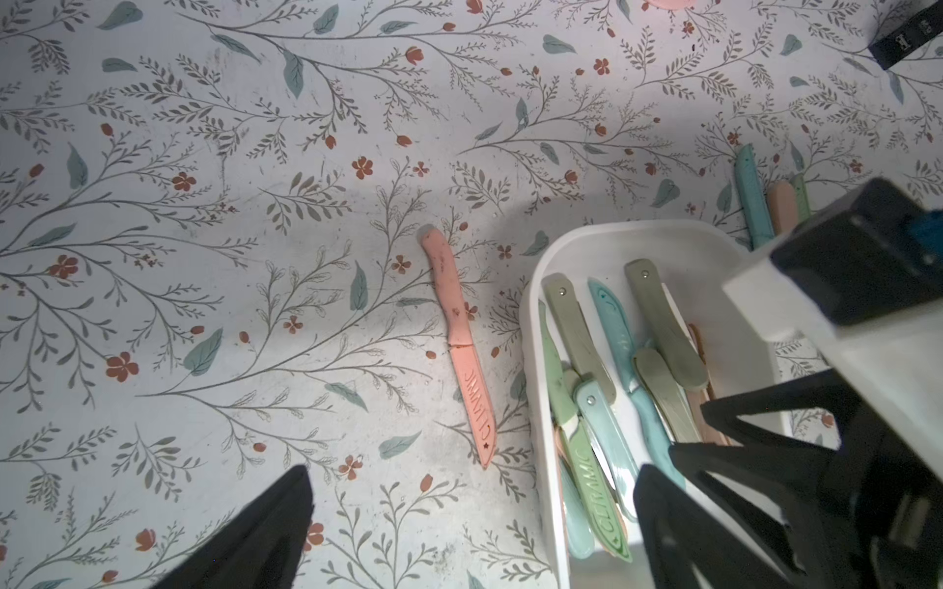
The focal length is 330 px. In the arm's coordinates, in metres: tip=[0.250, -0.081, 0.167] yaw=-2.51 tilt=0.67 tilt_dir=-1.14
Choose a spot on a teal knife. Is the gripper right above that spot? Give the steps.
Teal knife: pixel (610, 309)
Where the gripper would land: (440, 406)
Gap right in the picture: about 0.135 m
Gap up in the picture: about 0.067 m
Picture right, in the arm's axes = (cos(yaw), sin(yaw)) = (cos(-2.51), sin(-2.51)) = (-0.807, -0.590)
Picture up, in the arm's axes = (-sin(yaw), cos(yaw)) = (0.590, -0.807)
Move = gap right * picture right + gap up * picture up = 0.135 * (-0.807, -0.590) + 0.067 * (0.590, -0.807) = (-0.069, -0.134) m
New position = tip + move = (0.250, -0.081) + (-0.069, -0.134) = (0.181, -0.215) m
Length of the move = sqrt((-0.069)^2 + (-0.134)^2) = 0.151 m
Lined up (within 0.02 m)? 0.151 >= 0.02, so no
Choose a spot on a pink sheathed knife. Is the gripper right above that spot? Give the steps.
Pink sheathed knife: pixel (437, 248)
Where the gripper would land: (440, 406)
Gap right in the picture: about -0.004 m
Gap up in the picture: about 0.110 m
Picture right, in the arm's axes = (cos(yaw), sin(yaw)) = (cos(-2.51), sin(-2.51)) = (-0.807, -0.590)
Picture up, in the arm's axes = (-sin(yaw), cos(yaw)) = (0.590, -0.807)
Move = gap right * picture right + gap up * picture up = -0.004 * (-0.807, -0.590) + 0.110 * (0.590, -0.807) = (0.068, -0.086) m
New position = tip + move = (0.250, -0.081) + (0.068, -0.086) = (0.318, -0.167) m
Length of the move = sqrt(0.068^2 + (-0.086)^2) = 0.110 m
Lined up (within 0.02 m)? 0.110 >= 0.02, so no
